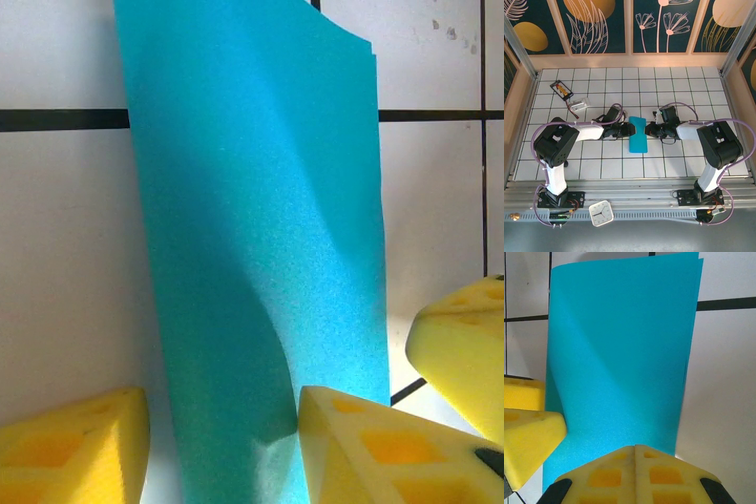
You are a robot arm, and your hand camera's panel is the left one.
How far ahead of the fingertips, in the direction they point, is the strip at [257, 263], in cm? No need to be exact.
2
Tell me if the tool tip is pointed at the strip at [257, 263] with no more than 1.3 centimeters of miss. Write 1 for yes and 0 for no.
0
